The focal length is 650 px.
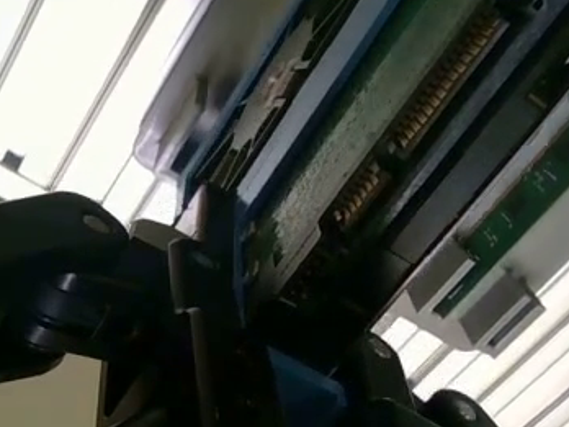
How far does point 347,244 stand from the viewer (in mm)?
120

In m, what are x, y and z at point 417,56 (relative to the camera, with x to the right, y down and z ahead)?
(0.023, -0.027, 0.118)

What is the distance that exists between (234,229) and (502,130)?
0.055 m

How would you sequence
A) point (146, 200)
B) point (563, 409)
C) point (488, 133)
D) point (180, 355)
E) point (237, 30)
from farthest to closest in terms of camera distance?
point (563, 409), point (146, 200), point (237, 30), point (488, 133), point (180, 355)

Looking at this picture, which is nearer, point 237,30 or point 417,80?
point 417,80

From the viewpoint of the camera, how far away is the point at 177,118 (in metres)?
0.277

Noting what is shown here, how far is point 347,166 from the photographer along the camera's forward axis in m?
0.123

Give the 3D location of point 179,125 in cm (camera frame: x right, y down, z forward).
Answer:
(-4.5, -3.7, 27.5)

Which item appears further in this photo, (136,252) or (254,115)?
(254,115)

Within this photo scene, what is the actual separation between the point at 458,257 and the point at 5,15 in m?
0.226

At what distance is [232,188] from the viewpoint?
0.525 ft

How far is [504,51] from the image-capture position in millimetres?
109

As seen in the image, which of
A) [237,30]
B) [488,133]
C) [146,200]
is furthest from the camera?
[146,200]

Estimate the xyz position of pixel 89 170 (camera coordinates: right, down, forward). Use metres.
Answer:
(-0.092, -0.020, 0.303)

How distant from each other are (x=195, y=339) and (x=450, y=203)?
0.052 metres

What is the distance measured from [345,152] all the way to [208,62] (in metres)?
0.157

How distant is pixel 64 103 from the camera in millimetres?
288

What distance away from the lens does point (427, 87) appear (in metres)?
0.114

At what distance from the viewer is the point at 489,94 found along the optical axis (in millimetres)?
112

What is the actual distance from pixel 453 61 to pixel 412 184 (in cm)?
2.1

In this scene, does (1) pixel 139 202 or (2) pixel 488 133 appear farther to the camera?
(1) pixel 139 202

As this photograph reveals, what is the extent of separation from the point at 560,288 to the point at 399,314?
8.4 cm

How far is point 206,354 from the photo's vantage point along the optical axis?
0.089 meters
